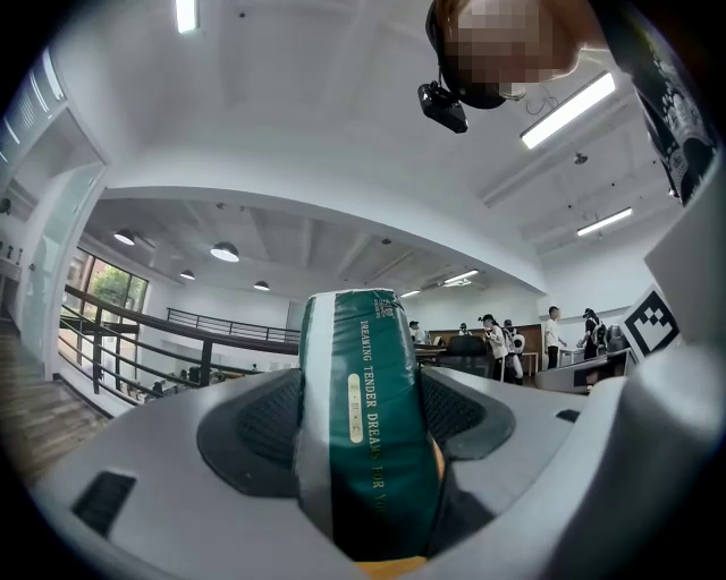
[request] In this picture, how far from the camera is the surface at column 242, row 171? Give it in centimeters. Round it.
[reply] 116 centimeters
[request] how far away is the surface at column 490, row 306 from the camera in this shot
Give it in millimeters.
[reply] 4512 millimeters
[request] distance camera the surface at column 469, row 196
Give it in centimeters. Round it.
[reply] 235 centimeters
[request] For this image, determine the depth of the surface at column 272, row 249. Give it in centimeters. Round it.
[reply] 506 centimeters
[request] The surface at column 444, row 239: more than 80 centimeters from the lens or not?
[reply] yes
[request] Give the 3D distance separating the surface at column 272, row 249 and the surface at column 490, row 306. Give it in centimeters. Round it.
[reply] 701 centimeters
